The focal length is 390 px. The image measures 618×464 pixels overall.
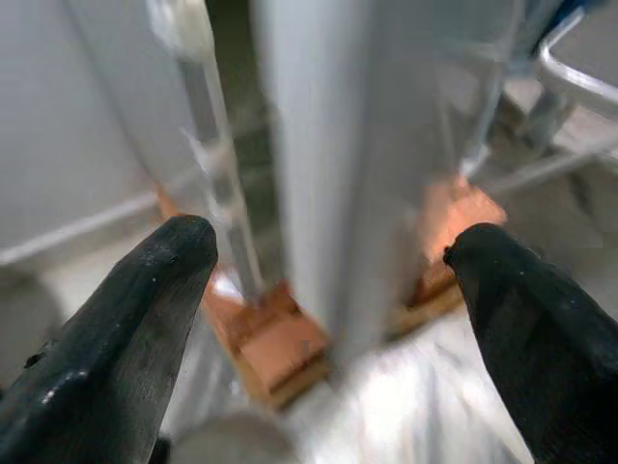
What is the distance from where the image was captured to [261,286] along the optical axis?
2.258 feet

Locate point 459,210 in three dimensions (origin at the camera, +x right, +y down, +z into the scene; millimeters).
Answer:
(313, -33, 798)

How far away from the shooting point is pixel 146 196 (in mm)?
964

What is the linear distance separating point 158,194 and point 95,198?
141 mm

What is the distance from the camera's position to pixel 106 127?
81.1cm

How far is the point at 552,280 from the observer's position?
0.227 feet

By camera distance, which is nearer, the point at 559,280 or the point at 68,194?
the point at 559,280

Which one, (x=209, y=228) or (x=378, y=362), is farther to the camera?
(x=378, y=362)

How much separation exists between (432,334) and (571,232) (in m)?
0.470

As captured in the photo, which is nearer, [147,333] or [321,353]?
[147,333]

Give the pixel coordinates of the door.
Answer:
[328,145]

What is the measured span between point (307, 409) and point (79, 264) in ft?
2.164

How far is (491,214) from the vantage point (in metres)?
0.783

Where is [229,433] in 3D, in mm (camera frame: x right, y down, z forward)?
(-156, 411, 762)

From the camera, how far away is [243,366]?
0.812m

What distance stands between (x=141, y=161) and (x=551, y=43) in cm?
88.9

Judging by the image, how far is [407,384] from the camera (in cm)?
78.8

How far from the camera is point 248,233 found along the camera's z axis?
531 mm
